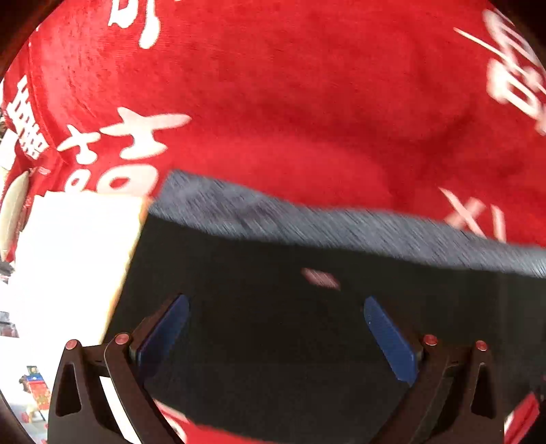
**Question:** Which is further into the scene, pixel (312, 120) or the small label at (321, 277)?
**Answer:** pixel (312, 120)

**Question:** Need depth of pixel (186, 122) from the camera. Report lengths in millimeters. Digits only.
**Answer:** 218

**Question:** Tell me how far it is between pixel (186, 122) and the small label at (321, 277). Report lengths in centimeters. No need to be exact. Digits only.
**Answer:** 23

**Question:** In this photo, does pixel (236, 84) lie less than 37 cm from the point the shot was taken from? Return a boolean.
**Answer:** True

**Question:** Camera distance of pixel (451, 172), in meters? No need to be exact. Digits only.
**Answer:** 0.17

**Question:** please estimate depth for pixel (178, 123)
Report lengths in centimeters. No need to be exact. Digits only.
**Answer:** 22

